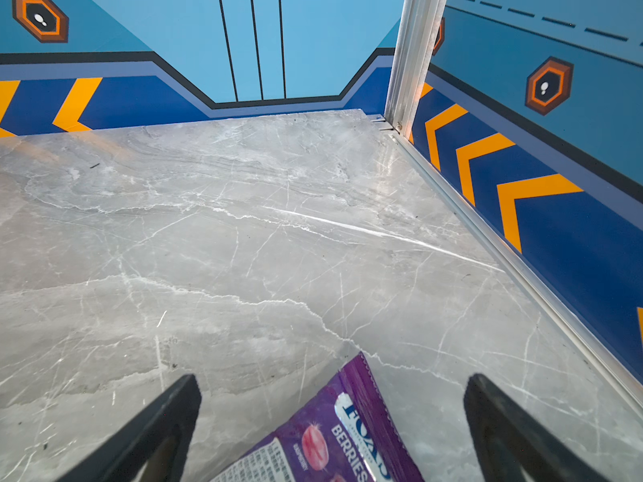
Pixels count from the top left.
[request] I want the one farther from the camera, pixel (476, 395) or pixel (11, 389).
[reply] pixel (11, 389)
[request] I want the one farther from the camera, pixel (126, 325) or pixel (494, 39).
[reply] pixel (494, 39)
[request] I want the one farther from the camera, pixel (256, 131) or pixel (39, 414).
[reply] pixel (256, 131)
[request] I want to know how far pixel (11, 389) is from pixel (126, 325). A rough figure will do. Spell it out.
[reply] fifty-nine millimetres
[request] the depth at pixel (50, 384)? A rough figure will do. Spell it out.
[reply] one hundred sixty-nine millimetres
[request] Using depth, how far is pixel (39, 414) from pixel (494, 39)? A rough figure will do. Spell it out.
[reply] four hundred eighty-six millimetres
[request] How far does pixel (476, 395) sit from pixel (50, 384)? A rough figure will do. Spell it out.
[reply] two hundred twenty-eight millimetres
